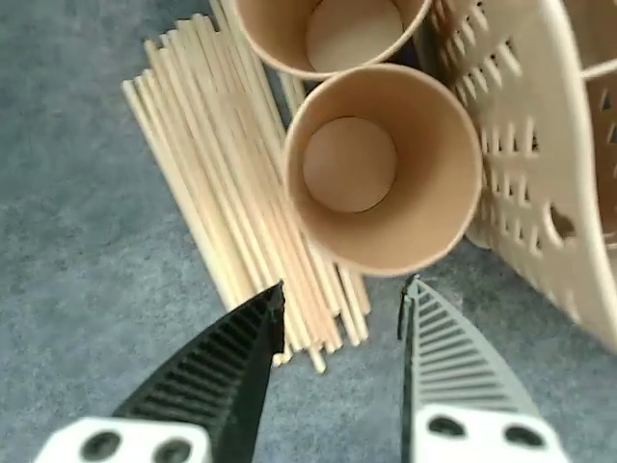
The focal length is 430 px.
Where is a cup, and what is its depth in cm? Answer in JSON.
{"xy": [384, 156], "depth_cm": 24.3}
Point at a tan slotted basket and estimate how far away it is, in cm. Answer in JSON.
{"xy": [530, 65], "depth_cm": 10.1}
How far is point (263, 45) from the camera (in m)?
0.167
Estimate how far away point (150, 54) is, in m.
0.244
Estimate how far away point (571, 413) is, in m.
0.252
